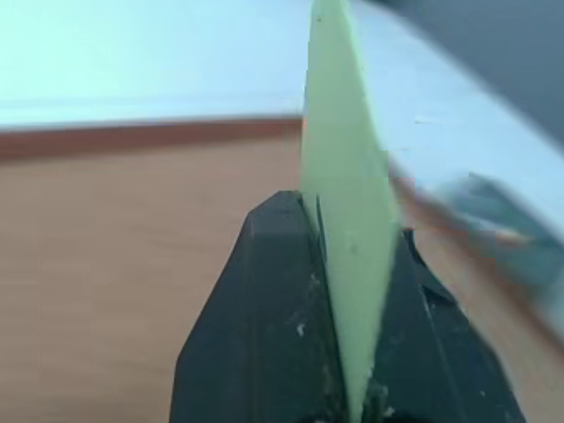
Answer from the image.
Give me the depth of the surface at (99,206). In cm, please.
24.9
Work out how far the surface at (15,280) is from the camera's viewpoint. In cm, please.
20.6
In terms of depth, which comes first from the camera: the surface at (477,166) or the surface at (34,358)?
surface at (34,358)
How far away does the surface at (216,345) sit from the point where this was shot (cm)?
6.6
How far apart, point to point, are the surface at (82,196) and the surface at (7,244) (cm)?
4.1
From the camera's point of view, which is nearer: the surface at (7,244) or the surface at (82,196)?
surface at (7,244)
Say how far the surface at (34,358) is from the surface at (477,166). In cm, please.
39.2
